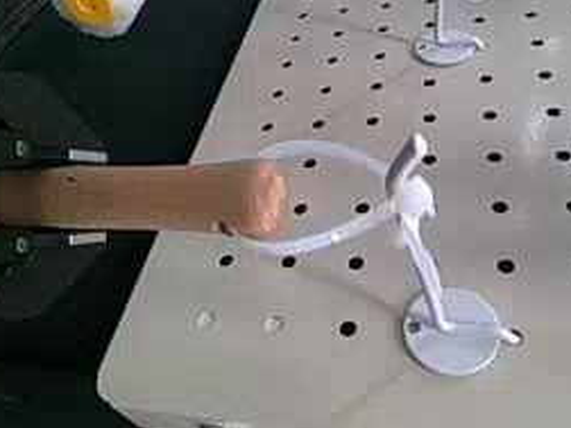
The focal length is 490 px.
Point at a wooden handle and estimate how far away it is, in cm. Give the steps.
Location: (220, 198)
Endpoints: (132, 168), (132, 229)
Size in pixels = 229 − 168 = 61 px
Real size ≈ 1.4 cm
Distance = focal length × real size / size in pixels = 490 × 1.4 / 61 = 11.2 cm
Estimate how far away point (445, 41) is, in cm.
27.8
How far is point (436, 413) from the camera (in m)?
0.16
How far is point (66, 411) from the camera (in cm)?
22.6
